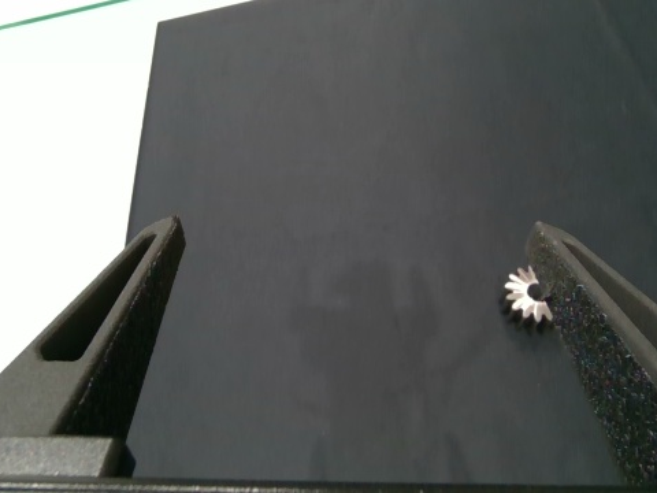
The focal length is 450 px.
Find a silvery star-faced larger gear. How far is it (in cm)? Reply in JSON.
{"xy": [524, 286], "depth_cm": 37.2}
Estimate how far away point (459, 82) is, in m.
0.53
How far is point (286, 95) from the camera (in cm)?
57.0
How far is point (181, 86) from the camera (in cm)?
61.3
